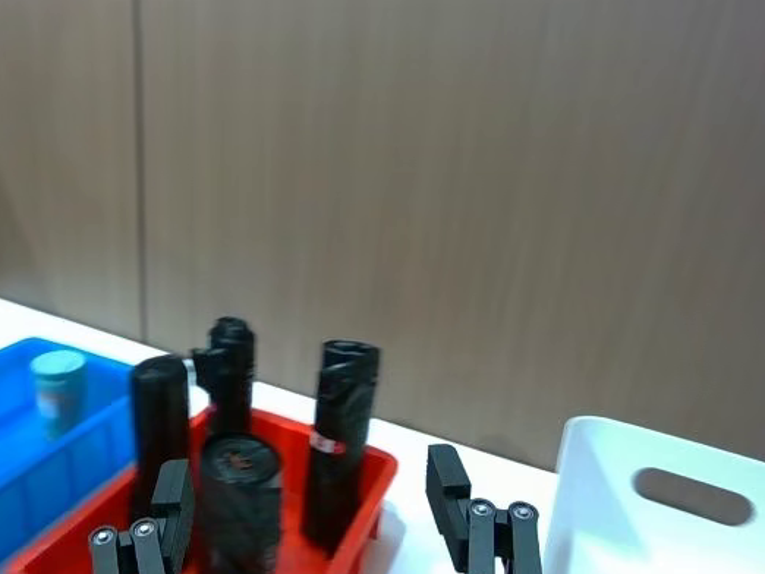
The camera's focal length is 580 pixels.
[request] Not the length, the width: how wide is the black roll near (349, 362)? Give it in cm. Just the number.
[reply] 3.9
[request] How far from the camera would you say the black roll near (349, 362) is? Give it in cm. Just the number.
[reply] 42.5
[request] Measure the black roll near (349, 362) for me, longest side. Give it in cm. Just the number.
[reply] 16.8
